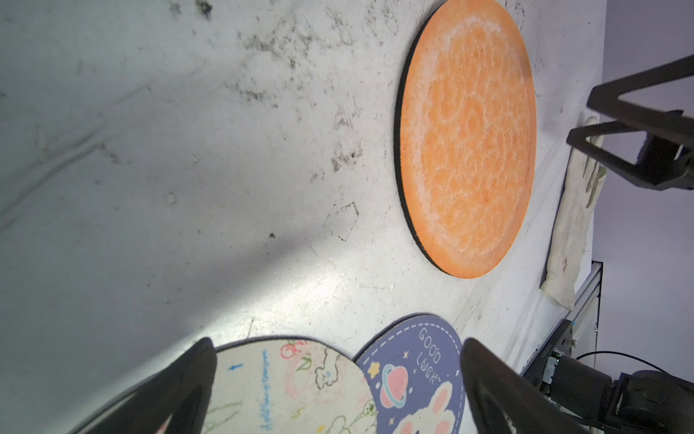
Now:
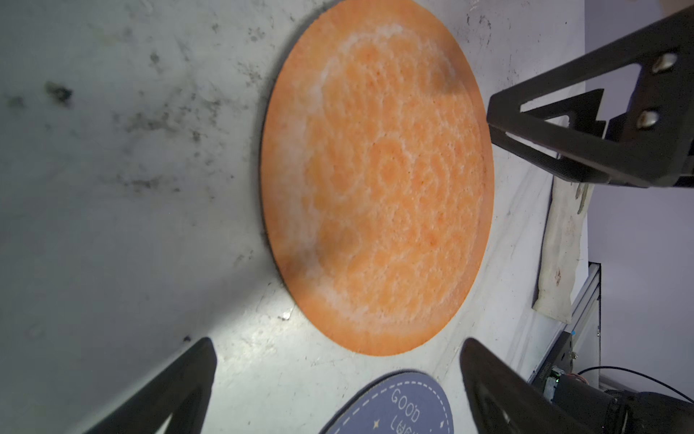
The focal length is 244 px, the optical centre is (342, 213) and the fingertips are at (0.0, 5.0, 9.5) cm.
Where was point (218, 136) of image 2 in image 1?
[307, 67]
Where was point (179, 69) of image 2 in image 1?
[285, 3]
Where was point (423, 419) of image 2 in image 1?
[442, 363]
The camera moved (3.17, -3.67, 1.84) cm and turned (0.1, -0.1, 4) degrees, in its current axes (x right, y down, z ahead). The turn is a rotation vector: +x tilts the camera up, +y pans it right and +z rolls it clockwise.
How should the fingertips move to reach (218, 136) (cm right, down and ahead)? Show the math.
Same point in image 1: (307, 67)
Lens distortion: small
Without the rotation = (307, 67) rotated by (-0.1, 0.1, -4) degrees = (297, 70)
Shift in x = 297 - 218 = 79 px
Pixels from centre = 297 - 342 = -45 px
Depth = (focal length * move right - pixels from centre * move ahead) / shift = (244 * 3.17 - (-45) * 1.84) / 79 = (773.48 - (-82.8)) / 79 = 856.28 / 79 = 10.8 cm
Right of the camera: about -5.5 cm
Down from the camera: about -3.2 cm
Offset = (right, down, depth) - fingertips = (-5.5, -3.2, 10.8) - (0.0, 5.0, 9.5) = (-5.5, -8.2, 1.3) cm
Would closing now pinch that exact spot? no
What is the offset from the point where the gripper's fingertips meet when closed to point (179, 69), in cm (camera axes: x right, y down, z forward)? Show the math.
Same point in image 1: (285, 3)
Lens distortion: small
Without the rotation = (285, 3) rotated by (-0.1, 0.1, -4) degrees = (271, 8)
Shift in x = 271 - 179 = 92 px
Pixels from centre = 271 - 342 = -71 px
Depth = (focal length * move right - pixels from centre * move ahead) / shift = (244 * 3.17 - (-71) * 1.84) / 92 = (773.48 - (-130.64)) / 92 = 904.12 / 92 = 9.8 cm
Right of the camera: about -6.6 cm
Down from the camera: about -5.5 cm
Offset = (right, down, depth) - fingertips = (-6.6, -5.5, 9.8) - (0.0, 5.0, 9.5) = (-6.6, -10.5, 0.3) cm
Would closing now pinch that exact spot? no
